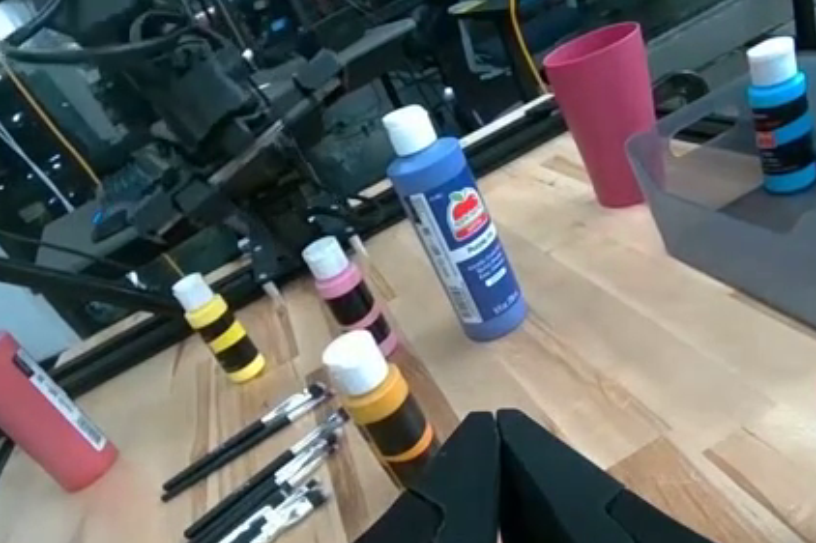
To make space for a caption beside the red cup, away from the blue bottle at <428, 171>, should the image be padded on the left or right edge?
Right.
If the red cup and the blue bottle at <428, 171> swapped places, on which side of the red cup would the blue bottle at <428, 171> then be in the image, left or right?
Right.
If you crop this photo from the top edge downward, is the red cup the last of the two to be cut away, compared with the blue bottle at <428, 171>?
No.
